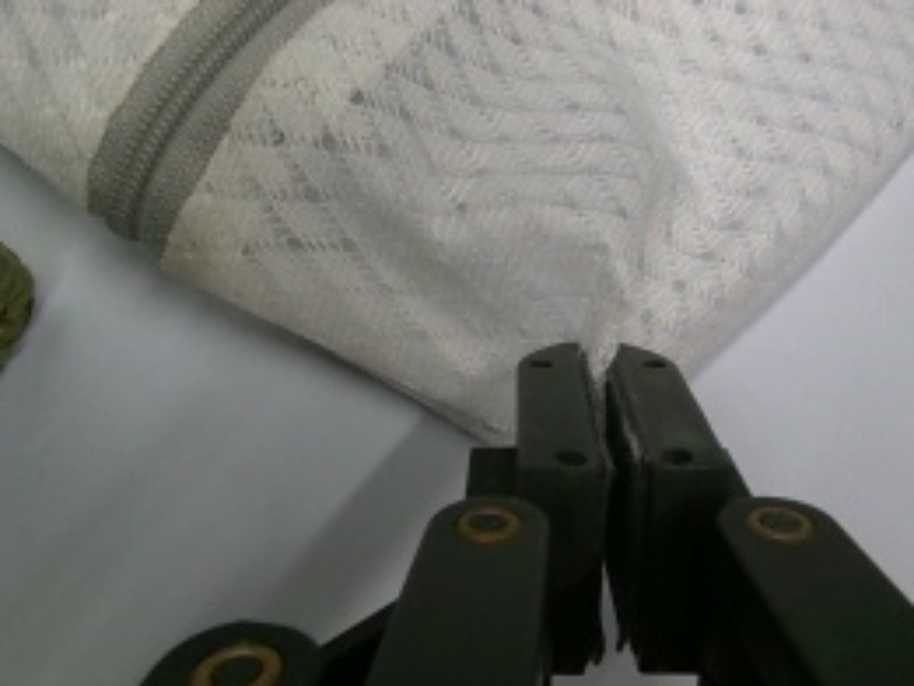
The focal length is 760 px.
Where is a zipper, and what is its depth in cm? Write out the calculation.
Position in the image: (173, 131)
Opposite edges: (152, 57), (232, 113)
Size in the image = √((232 - 152)² + (113 - 57)²) = 98 px
Actual size ≈ 1.2 cm
Distance from the camera = focal length · actual size / size in the image = 760 · 1.2 / 98 = 9.3 cm
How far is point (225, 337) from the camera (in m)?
0.109
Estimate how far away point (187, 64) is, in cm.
9.7
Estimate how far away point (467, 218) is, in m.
0.101
